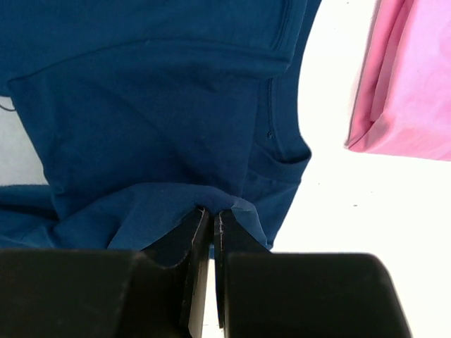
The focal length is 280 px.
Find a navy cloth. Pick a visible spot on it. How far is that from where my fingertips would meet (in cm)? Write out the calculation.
Where the fingertips would meet: pixel (213, 204), depth ≈ 14.9 cm
Navy cloth: pixel (156, 105), depth ≈ 22.5 cm
Ahead = object depth - fingertip depth = 22.5 - 14.9 = 7.6 cm
Right of the fingertips ≈ -5.0 cm
Down from the fingertips ≈ -7.1 cm
Distance = √(ahead² + right² + down²) = √(7.6² + (-5.0)² + (-7.1)²) = 11.5 cm
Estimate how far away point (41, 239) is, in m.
0.23
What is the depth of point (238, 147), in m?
0.24
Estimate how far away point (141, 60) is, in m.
0.21
